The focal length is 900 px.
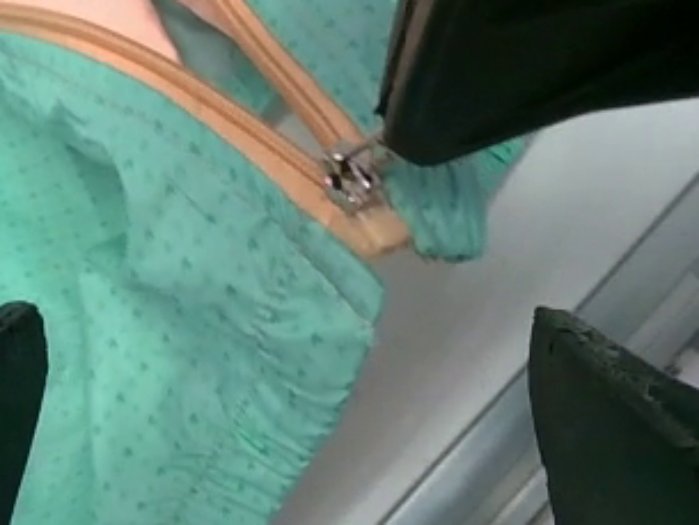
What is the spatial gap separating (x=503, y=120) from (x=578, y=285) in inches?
8.23

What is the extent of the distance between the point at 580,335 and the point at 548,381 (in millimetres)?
13

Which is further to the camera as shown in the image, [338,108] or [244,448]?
[244,448]

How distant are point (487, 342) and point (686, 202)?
0.308 ft

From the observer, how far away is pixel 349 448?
31.9cm

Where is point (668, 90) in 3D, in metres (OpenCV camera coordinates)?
(0.044, -0.024, 0.126)

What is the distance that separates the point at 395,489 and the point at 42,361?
0.194 metres

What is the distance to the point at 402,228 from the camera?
0.156 meters

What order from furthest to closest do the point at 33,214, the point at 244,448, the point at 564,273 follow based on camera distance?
1. the point at 564,273
2. the point at 33,214
3. the point at 244,448

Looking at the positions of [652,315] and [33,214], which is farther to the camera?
[652,315]

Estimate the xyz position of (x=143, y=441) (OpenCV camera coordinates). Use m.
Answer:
(-0.049, 0.042, 0.214)

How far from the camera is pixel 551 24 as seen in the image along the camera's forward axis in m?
0.116

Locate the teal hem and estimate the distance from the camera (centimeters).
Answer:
(173,425), 21.0 centimeters

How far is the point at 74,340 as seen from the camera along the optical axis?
296 millimetres

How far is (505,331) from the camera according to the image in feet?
1.083

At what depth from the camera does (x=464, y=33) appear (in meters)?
0.117

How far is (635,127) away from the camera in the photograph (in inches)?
13.51

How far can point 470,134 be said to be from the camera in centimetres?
14.0
